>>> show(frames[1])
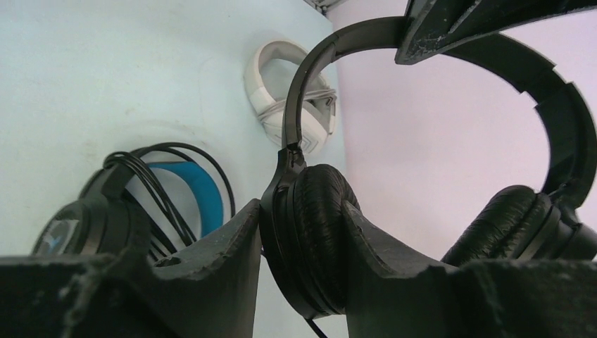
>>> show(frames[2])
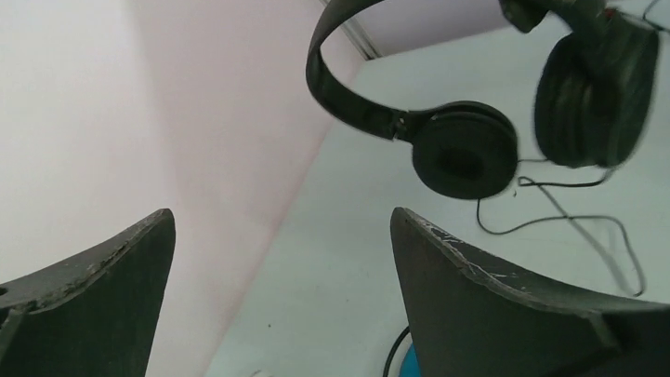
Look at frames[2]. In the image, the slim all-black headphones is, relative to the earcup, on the right.
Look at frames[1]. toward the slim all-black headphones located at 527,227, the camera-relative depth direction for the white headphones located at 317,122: closer
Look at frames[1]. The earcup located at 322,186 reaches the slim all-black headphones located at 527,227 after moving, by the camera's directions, 3.1 inches to the right, 0.6 inches down and 0.3 inches back.
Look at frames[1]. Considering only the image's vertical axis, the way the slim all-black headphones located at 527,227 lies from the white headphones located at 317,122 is down.
